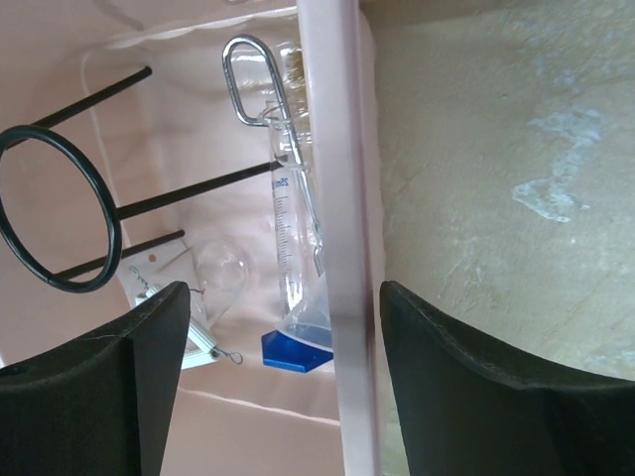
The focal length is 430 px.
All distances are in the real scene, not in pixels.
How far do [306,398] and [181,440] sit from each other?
9.4 centimetres

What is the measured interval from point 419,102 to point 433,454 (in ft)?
0.63

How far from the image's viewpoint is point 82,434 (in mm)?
69

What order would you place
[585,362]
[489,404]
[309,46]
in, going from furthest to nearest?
[585,362]
[309,46]
[489,404]

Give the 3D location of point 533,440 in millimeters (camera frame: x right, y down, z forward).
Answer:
(29, 28, 60)

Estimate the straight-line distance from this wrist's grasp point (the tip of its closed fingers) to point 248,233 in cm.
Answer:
16.9

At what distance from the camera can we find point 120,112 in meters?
0.29

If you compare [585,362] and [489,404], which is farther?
[585,362]

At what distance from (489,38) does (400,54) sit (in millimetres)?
44

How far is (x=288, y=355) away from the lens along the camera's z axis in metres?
0.28

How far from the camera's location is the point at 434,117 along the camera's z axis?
24.2 centimetres

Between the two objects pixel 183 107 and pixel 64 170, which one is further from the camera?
pixel 183 107

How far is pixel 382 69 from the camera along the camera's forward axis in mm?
242

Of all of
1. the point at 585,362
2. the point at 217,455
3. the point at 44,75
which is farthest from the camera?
the point at 217,455

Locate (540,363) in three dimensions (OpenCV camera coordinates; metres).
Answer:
(0.041, 0.023, 0.081)

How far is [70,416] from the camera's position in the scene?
0.215 feet

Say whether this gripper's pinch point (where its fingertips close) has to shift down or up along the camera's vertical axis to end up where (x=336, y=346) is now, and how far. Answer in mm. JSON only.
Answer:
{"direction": "down", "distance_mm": 19}

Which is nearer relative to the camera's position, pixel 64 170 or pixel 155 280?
pixel 64 170

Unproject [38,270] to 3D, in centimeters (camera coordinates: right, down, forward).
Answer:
(-14.3, 1.6, 20.9)

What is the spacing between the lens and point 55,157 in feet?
0.79

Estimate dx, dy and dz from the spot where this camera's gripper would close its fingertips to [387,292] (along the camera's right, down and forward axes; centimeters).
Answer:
(3.4, 0.0, -0.9)

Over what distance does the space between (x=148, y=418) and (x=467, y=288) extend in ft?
0.71

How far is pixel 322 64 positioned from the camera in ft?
0.36

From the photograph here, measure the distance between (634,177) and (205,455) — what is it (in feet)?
0.99

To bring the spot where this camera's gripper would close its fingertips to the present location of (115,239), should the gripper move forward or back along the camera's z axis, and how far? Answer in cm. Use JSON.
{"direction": "forward", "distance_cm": 3.6}

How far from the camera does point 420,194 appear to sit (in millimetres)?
261

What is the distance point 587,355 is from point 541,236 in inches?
3.19
